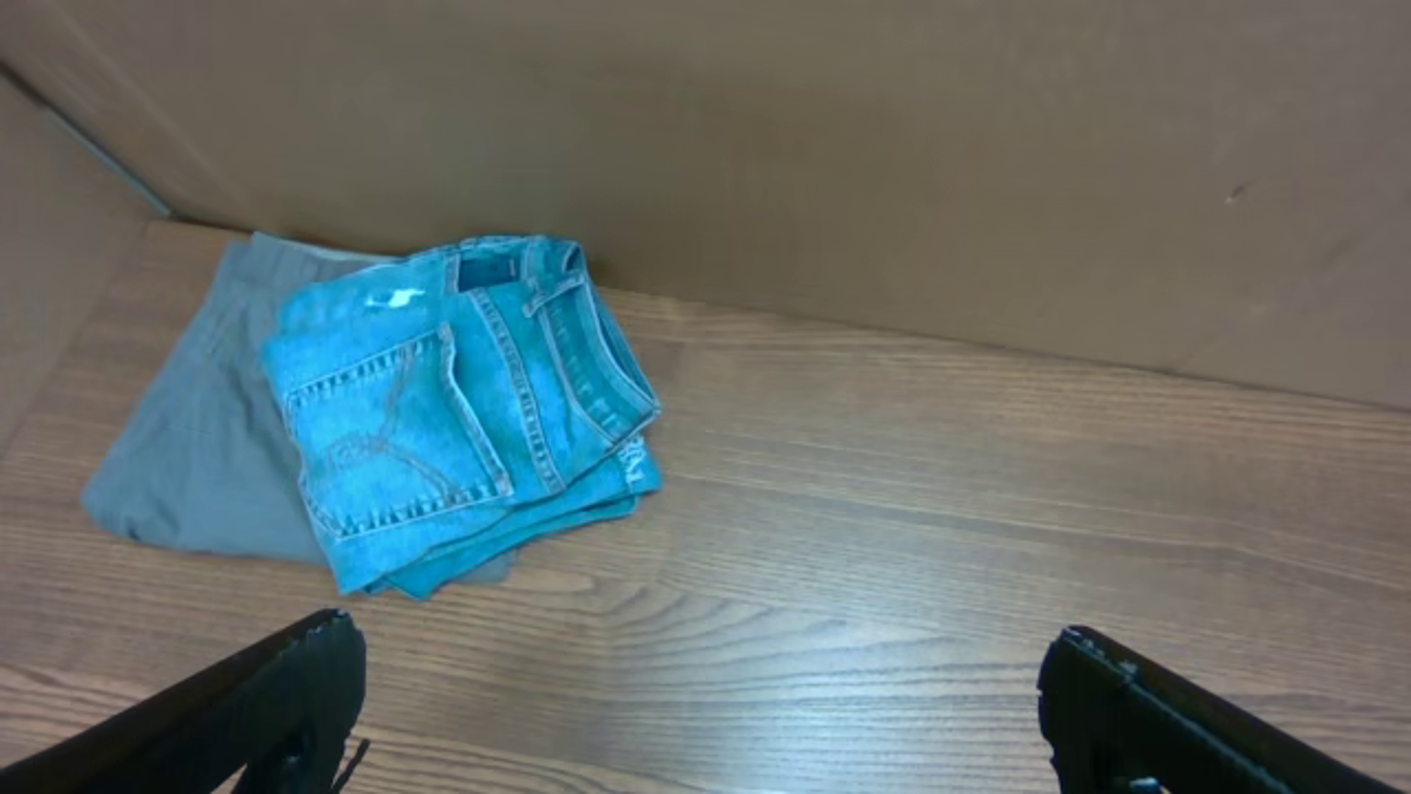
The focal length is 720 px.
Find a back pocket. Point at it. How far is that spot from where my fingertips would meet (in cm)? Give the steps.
Where the fingertips would meet: pixel (702, 652), depth ≈ 9.5 cm
Back pocket: pixel (384, 426), depth ≈ 49.2 cm
Forward = object depth − fingertip depth = 49.2 − 9.5 = 39.7 cm
Right of the fingertips ≈ -22.3 cm
Down from the fingertips ≈ -1.5 cm
Total distance = √(forward² + right² + down²) = √(39.7² + (-22.3)² + (-1.5)²) = 45.6 cm
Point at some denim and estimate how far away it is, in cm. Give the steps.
Pixel: (468, 400)
Edges: (302, 463), (631, 354)
Size in the image = √((631 − 302)² + (463 − 354)²) = 347 px
Actual size ≈ 23.5 cm
Depth = focal length × actual size / size in the image = 720 × 23.5 / 347 = 48.8 cm
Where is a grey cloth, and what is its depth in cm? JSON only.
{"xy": [192, 492], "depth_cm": 50.7}
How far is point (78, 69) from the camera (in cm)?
48.5
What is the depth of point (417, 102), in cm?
46.5
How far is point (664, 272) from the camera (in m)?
0.605
